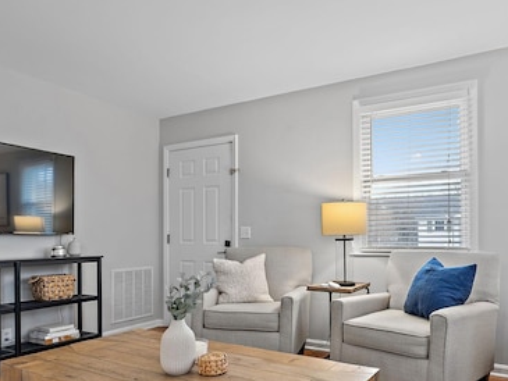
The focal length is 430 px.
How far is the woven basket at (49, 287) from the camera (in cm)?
348.6
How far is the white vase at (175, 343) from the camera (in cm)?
170.8
